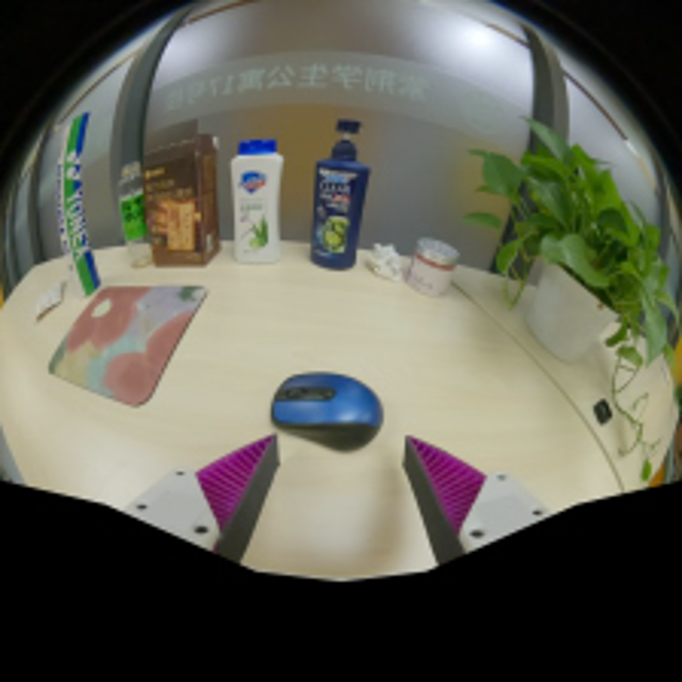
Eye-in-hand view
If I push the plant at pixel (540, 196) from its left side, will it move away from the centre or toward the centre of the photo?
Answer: Away from the centre
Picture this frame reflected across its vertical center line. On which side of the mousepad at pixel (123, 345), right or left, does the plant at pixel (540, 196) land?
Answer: Left
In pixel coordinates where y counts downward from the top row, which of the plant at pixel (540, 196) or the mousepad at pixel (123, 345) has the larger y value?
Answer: The mousepad
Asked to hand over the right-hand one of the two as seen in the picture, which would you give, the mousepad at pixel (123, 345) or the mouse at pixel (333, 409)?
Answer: The mouse
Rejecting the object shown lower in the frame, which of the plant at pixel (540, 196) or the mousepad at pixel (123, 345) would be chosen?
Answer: The plant
